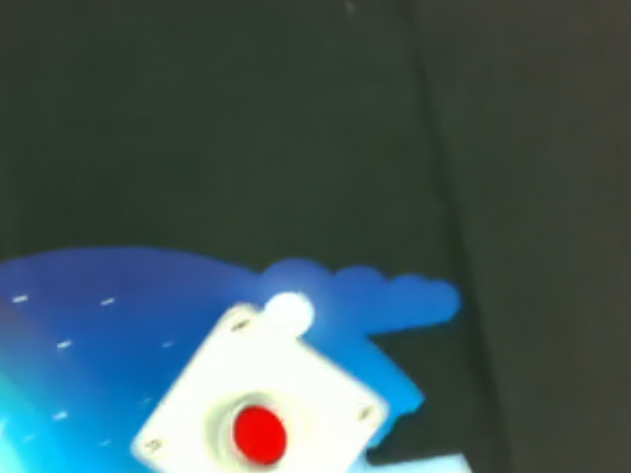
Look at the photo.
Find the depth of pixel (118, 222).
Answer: It's 453 millimeters away.
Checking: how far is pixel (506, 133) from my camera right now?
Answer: Its depth is about 464 millimeters.
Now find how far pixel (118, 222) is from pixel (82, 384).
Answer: About 80 millimeters apart.
